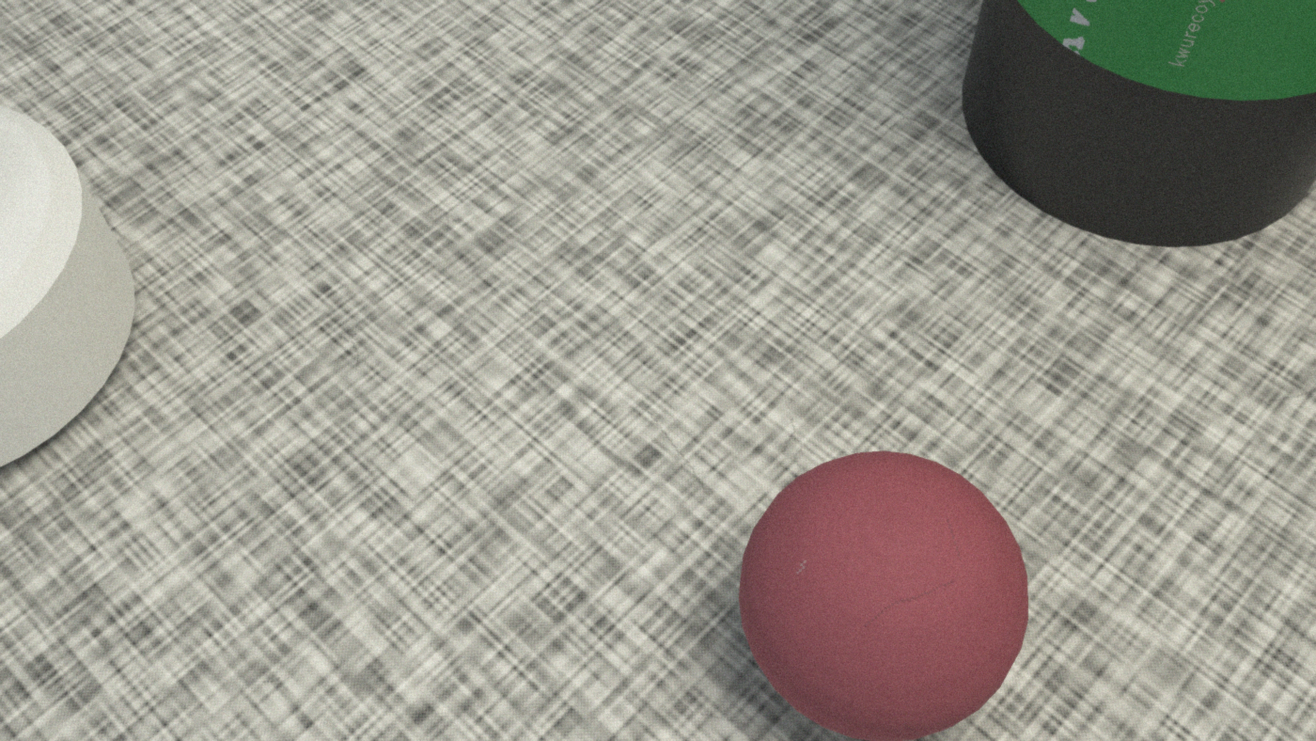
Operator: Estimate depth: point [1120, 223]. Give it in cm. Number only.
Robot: 25.9
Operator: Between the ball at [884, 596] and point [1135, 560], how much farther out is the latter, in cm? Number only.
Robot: 4.7
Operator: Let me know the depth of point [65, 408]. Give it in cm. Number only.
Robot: 23.5
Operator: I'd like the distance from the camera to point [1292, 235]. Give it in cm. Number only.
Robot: 26.3
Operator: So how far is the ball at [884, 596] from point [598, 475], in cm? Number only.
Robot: 7.2
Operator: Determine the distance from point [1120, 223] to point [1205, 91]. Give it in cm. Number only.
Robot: 3.7
